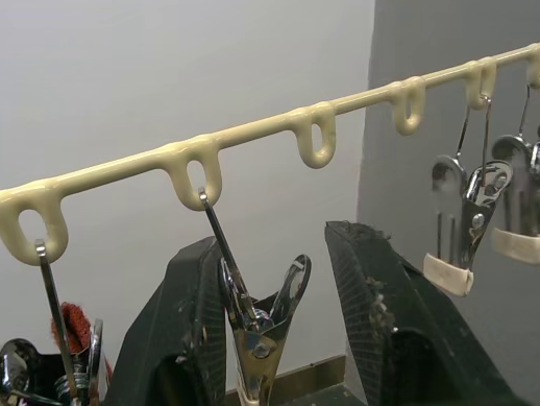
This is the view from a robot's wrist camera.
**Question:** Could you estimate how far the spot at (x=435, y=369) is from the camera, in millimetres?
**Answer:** roughly 63mm

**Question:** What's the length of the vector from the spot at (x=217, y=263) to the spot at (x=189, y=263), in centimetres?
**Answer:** roughly 1.2cm

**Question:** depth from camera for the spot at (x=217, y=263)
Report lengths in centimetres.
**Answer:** roughly 9.6cm

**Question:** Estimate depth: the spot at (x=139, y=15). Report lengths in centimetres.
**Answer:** roughly 63.8cm

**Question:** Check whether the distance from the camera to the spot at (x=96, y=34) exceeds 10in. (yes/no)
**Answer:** yes

